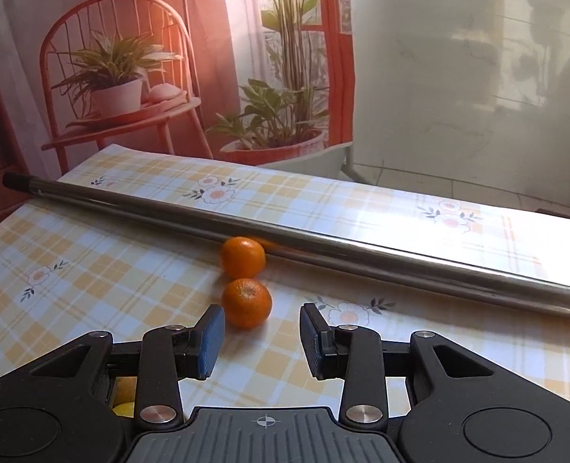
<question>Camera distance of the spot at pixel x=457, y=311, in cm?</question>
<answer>25.1 centimeters, roughly.</answer>
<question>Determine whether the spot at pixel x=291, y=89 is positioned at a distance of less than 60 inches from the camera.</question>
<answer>yes</answer>
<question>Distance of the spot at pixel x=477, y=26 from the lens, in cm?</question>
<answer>Around 91.9 centimeters.</answer>
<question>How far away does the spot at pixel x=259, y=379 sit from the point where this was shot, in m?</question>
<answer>Roughly 0.224 meters from the viewpoint.</answer>
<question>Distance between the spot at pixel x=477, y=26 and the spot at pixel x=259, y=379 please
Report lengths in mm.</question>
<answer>Straight line: 1267 millimeters.</answer>
